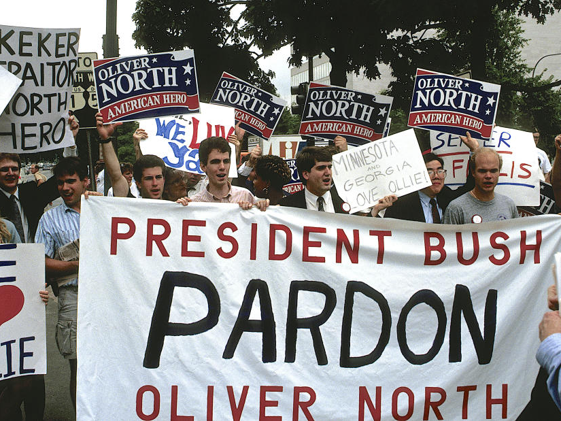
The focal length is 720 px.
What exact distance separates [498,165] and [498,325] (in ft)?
4.50

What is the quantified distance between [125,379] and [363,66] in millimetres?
11795

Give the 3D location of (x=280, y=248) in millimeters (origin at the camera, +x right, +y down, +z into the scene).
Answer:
(0, 219, 4126)

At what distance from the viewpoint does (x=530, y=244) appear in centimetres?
431

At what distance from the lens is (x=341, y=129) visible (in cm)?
688

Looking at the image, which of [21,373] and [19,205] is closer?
[21,373]

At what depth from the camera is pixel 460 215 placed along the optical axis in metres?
4.85

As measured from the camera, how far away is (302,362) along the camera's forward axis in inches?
158

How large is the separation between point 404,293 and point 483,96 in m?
2.48

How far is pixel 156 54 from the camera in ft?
17.9

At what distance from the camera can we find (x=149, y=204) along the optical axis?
4096mm

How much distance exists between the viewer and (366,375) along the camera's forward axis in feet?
13.3

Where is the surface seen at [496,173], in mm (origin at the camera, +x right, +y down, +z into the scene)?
(1504, -261, 4978)

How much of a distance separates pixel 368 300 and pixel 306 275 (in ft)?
1.28

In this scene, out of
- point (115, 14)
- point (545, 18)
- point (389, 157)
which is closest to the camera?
point (389, 157)

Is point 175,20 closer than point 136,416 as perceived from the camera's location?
No

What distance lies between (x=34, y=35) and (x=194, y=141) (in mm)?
1622

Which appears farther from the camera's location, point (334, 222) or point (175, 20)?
point (175, 20)

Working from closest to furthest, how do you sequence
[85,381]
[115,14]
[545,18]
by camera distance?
[85,381]
[115,14]
[545,18]

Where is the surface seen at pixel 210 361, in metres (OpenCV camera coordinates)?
(-0.38, 0.83, 3.95)

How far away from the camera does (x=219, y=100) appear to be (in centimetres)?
769

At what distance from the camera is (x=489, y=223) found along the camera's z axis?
170 inches

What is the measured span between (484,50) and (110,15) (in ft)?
27.9
